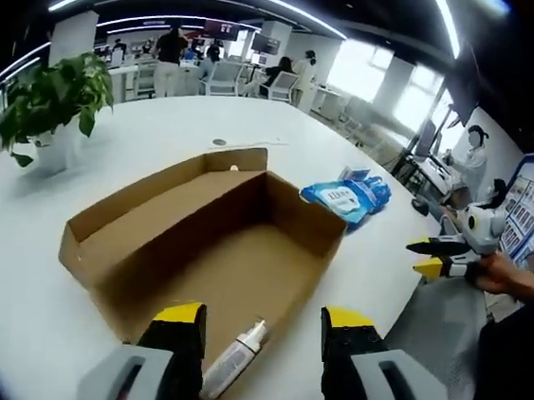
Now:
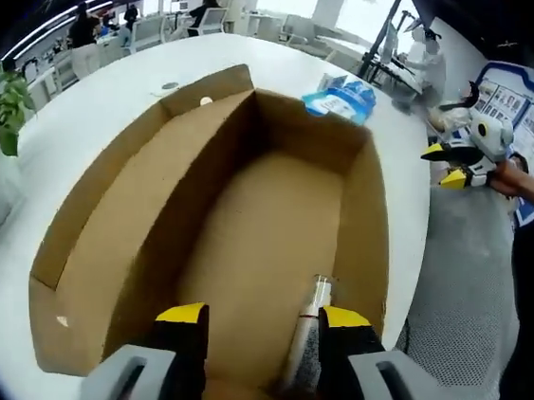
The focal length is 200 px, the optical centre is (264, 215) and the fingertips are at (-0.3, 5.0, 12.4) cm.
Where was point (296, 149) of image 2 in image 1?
[285, 226]
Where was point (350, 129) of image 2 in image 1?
[330, 218]
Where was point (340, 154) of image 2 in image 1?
[320, 239]
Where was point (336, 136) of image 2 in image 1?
[318, 222]
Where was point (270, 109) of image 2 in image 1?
[274, 189]
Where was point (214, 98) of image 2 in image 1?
[240, 168]
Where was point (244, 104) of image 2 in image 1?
[252, 180]
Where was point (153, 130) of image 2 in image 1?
[191, 175]
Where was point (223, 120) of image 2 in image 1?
[231, 188]
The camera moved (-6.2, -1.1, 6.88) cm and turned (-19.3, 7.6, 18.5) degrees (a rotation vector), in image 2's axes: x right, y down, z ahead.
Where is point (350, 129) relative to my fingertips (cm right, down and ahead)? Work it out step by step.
In image 1: (330, 218)
Lens distortion: too large to triangulate
Estimated depth ≈ 20.8 cm
Right of the camera ≈ 10.3 cm
Down from the camera ≈ -10.3 cm
Offset = (right, down, depth) − fingertips = (10.3, -10.3, 20.8) − (-0.3, 5.0, 12.4) = (10.6, -15.3, 8.4) cm
Is that point where the fingertips would close? no
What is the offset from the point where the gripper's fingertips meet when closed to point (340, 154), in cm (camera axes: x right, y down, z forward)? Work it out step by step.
In image 1: (320, 239)
Lens distortion: too large to triangulate
Estimated depth ≈ 24.4 cm
Right of the camera ≈ 10.2 cm
Down from the camera ≈ -8.0 cm
Offset = (right, down, depth) − fingertips = (10.2, -8.0, 24.4) − (-0.3, 5.0, 12.4) = (10.5, -13.0, 12.0) cm
Is that point where the fingertips would close? no
